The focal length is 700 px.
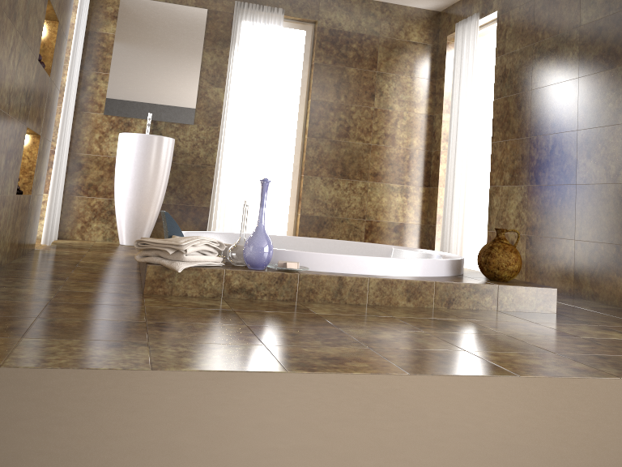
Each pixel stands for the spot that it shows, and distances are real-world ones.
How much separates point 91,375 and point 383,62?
546 centimetres

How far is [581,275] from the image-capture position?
4.49 metres

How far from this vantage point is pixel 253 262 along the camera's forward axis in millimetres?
3242

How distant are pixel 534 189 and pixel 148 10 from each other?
3659 mm

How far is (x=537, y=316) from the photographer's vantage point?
11.2 ft

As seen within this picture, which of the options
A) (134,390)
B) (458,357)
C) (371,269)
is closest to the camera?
(134,390)

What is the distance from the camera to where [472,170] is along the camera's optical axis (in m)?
6.61

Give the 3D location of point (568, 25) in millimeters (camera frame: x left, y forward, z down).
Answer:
(-1797, 4636, -1425)

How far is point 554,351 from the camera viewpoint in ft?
8.21

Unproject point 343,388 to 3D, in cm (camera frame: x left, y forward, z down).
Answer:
(-8, 177, 36)

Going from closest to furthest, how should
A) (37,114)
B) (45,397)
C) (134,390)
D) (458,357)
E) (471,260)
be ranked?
1. (45,397)
2. (134,390)
3. (458,357)
4. (37,114)
5. (471,260)

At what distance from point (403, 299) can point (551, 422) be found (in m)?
1.79

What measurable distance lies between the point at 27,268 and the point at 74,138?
8.51 feet

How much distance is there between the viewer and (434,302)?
3.44m

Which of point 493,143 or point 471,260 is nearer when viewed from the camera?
point 493,143

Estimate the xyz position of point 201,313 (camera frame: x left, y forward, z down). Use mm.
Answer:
(402, 2724, 282)

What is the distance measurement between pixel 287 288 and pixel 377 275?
1.62 ft

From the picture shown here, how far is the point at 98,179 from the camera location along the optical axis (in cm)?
610

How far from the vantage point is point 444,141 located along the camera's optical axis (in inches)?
262

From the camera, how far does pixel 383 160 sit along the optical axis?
6714mm

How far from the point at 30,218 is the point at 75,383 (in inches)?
121

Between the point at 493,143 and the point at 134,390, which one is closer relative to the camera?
the point at 134,390

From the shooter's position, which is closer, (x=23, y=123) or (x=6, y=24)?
(x=6, y=24)
